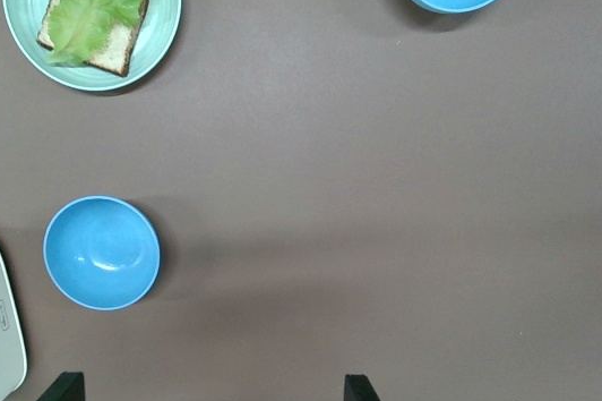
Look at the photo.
Estimate depth: the blue bowl located at 101,249. Report lengths in m. Leave out the unit. -> 0.544
Does the blue bowl located at 101,249 measure wider than 0.09 metres across? -> Yes.
